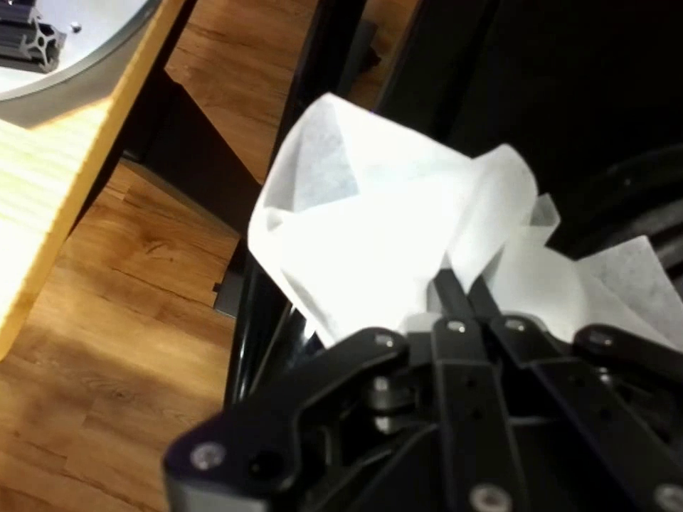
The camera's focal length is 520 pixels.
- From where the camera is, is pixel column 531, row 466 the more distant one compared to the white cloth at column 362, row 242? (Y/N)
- N
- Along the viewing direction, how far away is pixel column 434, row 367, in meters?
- 0.103 meters
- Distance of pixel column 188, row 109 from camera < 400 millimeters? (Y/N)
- N
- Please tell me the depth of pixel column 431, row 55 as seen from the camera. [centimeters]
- 18.7 centimeters
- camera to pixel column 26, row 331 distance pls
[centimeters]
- 112.7 centimeters
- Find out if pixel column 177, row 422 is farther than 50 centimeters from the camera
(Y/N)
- Y
